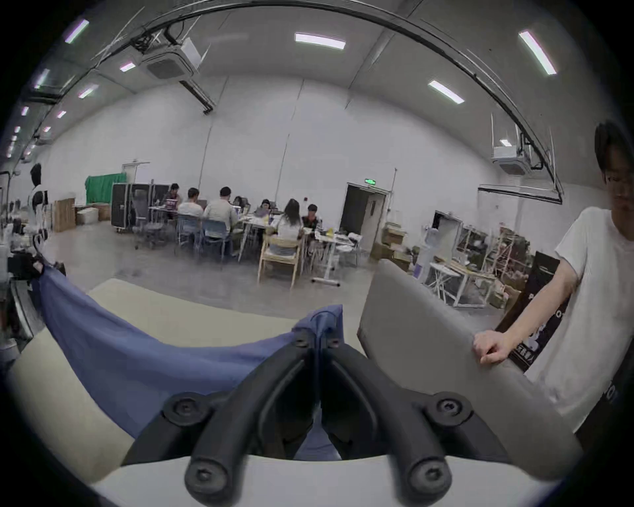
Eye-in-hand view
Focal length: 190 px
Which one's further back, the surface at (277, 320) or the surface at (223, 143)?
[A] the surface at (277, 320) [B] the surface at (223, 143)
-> B
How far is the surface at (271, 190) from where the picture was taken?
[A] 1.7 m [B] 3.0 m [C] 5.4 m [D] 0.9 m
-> C
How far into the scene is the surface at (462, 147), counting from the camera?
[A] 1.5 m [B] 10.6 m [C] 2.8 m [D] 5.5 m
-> D
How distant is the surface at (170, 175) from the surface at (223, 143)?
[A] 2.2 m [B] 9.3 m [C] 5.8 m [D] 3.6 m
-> A
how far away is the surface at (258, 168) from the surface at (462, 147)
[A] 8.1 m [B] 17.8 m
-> A
